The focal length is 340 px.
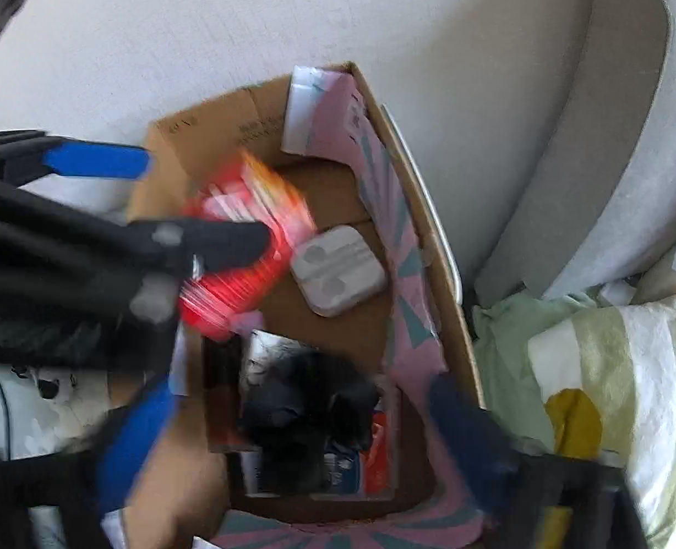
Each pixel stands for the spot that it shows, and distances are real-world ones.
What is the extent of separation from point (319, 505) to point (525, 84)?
1.471 feet

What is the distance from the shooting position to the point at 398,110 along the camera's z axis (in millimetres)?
318

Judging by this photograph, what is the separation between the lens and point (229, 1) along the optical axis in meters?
0.187

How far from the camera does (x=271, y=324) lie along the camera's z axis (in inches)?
9.71

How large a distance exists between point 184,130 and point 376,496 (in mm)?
309

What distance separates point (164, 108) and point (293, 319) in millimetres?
222

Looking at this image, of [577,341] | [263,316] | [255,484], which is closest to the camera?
[255,484]

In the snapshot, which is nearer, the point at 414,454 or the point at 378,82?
the point at 414,454

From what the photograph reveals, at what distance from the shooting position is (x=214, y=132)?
9.88 inches

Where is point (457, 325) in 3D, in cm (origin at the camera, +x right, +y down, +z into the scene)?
(5.0, 2.1, 13.3)

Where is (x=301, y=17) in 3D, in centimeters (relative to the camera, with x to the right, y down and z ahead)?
(-2.2, -20.6, 21.2)

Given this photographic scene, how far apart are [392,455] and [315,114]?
0.259m

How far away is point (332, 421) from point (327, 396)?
0.58 inches

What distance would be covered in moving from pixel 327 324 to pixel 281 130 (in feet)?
0.547

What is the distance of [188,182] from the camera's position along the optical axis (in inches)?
10.92

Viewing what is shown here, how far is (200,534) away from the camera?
142 millimetres

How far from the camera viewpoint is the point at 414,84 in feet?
0.957

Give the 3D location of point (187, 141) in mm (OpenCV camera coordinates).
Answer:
(-123, -114, 249)

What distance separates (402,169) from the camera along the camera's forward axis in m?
0.175

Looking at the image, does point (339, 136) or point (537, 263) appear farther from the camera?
point (537, 263)

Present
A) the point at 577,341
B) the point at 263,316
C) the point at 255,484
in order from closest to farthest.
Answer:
the point at 255,484, the point at 263,316, the point at 577,341

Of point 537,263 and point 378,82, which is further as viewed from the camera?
point 537,263

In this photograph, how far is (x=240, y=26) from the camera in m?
0.208
